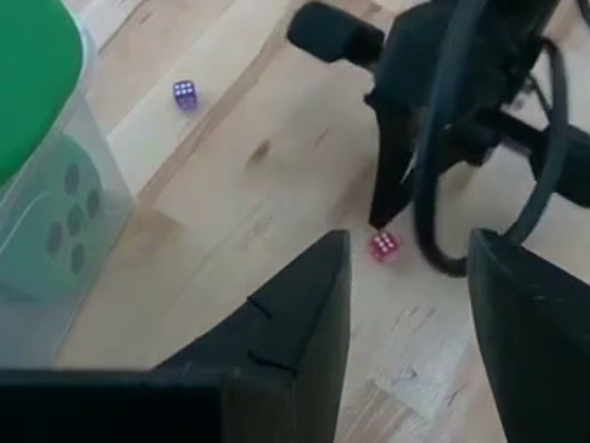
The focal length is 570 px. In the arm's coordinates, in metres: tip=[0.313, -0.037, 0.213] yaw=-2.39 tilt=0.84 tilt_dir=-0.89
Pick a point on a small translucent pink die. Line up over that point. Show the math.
Small translucent pink die: pixel (382, 244)
Where the gripper would land: (350, 379)
Offset right in the image ≈ 0.019 m
Offset up in the image ≈ 0.078 m
Image right, in the arm's axes = (cos(yaw), sin(yaw)) = (cos(-2.39), sin(-2.39)) = (-0.731, -0.683)
Image up, in the arm's axes = (-sin(yaw), cos(yaw)) = (0.683, -0.731)
Move = offset right × image right + offset up × image up = 0.019 × (-0.731, -0.683) + 0.078 × (0.683, -0.731) = (0.039, -0.070) m
Target = tip + move = (0.313, -0.037) + (0.039, -0.070) = (0.352, -0.107) m
Length of the move = √(0.039² + (-0.070)²) = 0.080 m
Lined up to begin with (within 0.02 m)? 0.080 ≥ 0.02, so no
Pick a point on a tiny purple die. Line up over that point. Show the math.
Tiny purple die: pixel (184, 86)
Where the gripper would land: (350, 379)
Offset right in the image ≈ -0.114 m
Offset up in the image ≈ 0.182 m
Image right, in the arm's axes = (cos(yaw), sin(yaw)) = (cos(-2.39), sin(-2.39)) = (-0.731, -0.683)
Image up, in the arm's axes = (-sin(yaw), cos(yaw)) = (0.683, -0.731)
Move = offset right × image right + offset up × image up = -0.114 × (-0.731, -0.683) + 0.182 × (0.683, -0.731) = (0.208, -0.055) m
Target = tip + move = (0.313, -0.037) + (0.208, -0.055) = (0.521, -0.092) m
Length of the move = √(0.208² + (-0.055)²) = 0.215 m
Lined up to begin with (within 0.02 m)? 0.215 ≥ 0.02, so no
